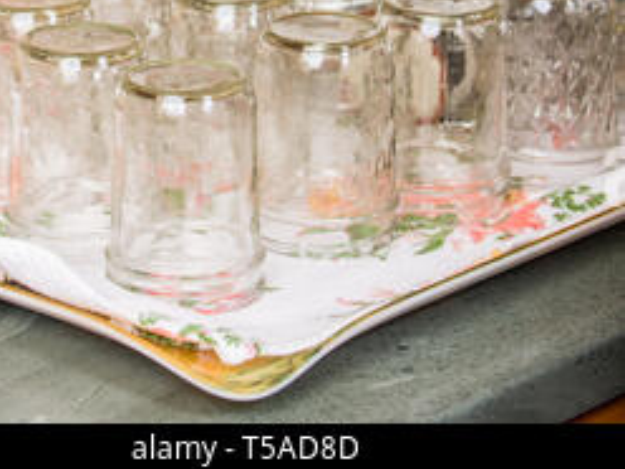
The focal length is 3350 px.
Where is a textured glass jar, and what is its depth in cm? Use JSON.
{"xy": [323, 134], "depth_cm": 158.1}
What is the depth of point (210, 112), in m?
1.523
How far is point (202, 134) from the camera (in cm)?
152.4
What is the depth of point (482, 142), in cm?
162.3
